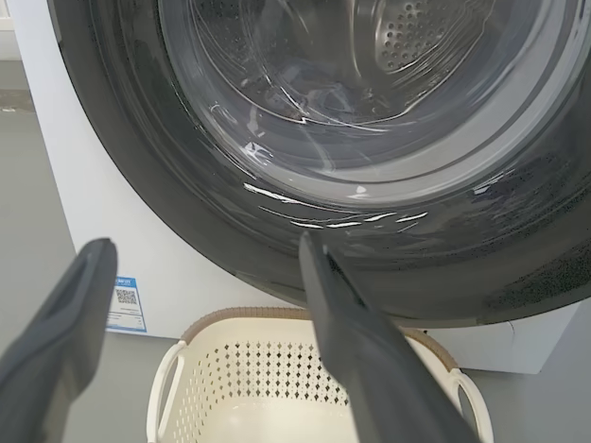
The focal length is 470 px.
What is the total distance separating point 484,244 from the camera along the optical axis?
42.4cm

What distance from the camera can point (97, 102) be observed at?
361mm

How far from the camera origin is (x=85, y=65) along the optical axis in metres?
0.339

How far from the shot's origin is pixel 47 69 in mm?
382

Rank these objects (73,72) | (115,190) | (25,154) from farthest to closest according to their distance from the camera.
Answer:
(25,154)
(115,190)
(73,72)

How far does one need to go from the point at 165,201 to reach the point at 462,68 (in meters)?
0.287

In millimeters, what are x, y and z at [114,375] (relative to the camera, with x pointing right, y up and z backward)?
(-238, -204, -602)

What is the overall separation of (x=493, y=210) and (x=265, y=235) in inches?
7.72

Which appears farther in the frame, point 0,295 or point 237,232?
point 0,295

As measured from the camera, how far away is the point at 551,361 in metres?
0.661

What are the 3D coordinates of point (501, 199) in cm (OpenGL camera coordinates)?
(16.7, 1.9, -40.9)

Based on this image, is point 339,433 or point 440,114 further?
point 339,433

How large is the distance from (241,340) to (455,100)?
0.337m

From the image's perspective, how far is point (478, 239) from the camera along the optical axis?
42.5cm

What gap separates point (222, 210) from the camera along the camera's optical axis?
43.4 cm

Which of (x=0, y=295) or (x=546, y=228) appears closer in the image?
(x=546, y=228)

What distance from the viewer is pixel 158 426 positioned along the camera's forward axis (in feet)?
1.428

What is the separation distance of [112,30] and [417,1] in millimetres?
245

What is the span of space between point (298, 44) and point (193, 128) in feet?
0.394

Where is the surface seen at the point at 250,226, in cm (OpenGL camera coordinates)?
(-4.4, -0.5, -44.2)

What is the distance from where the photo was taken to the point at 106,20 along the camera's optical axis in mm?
325

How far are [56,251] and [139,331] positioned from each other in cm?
25.9

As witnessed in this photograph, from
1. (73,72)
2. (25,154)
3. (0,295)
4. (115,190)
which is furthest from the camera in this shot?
(25,154)
